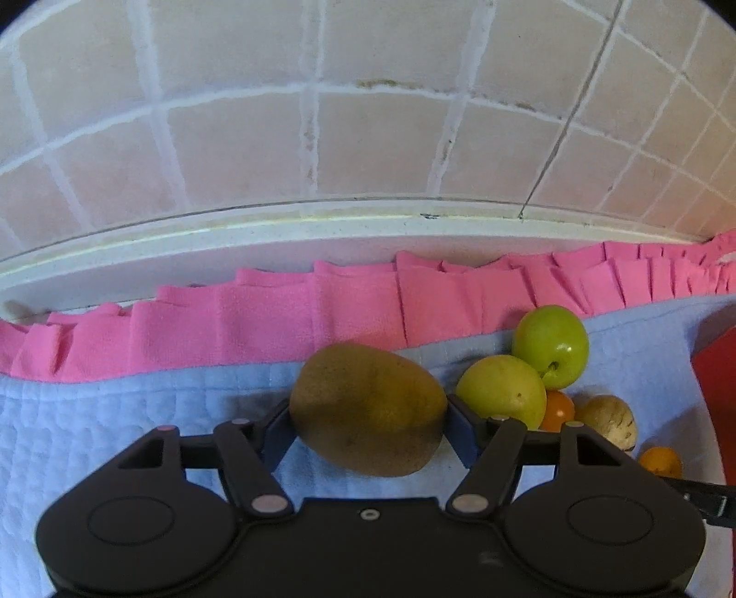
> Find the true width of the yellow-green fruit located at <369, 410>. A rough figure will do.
Approx. 6 cm
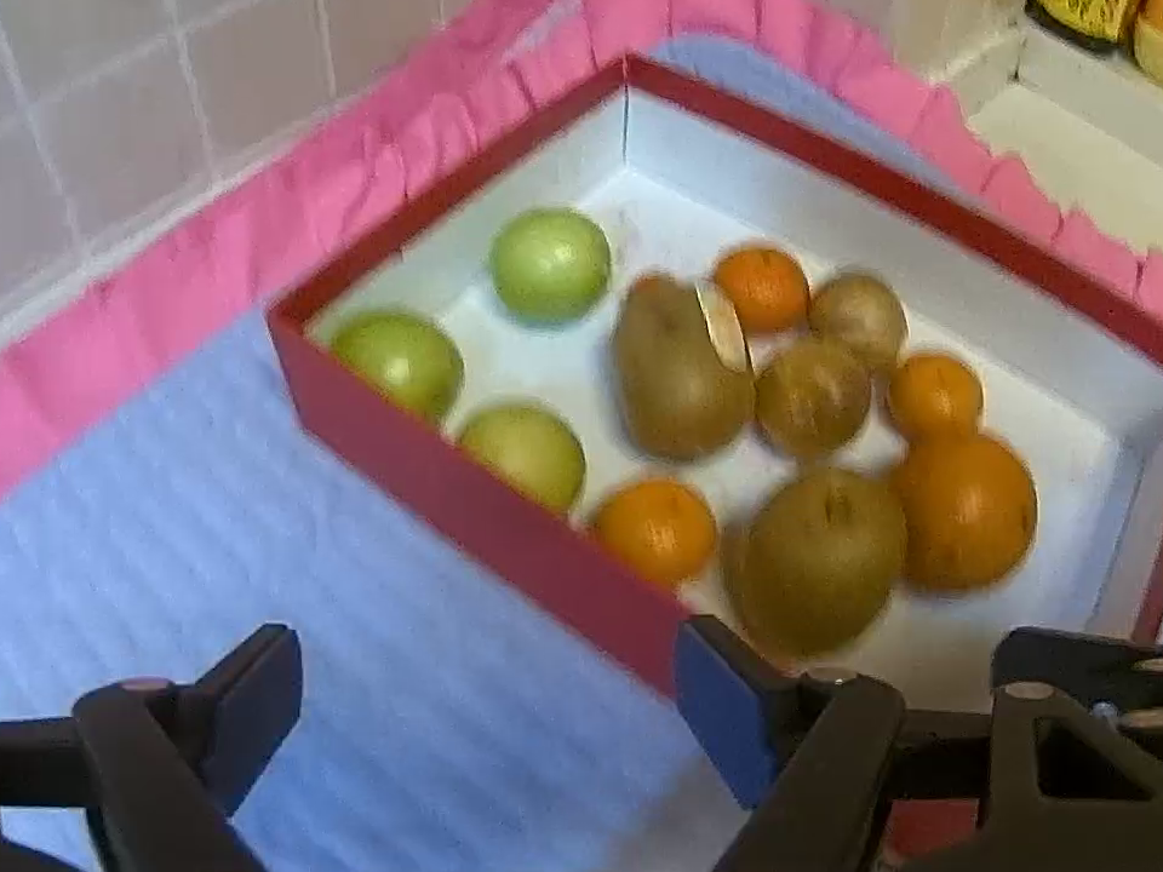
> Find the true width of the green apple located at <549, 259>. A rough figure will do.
Approx. 5 cm
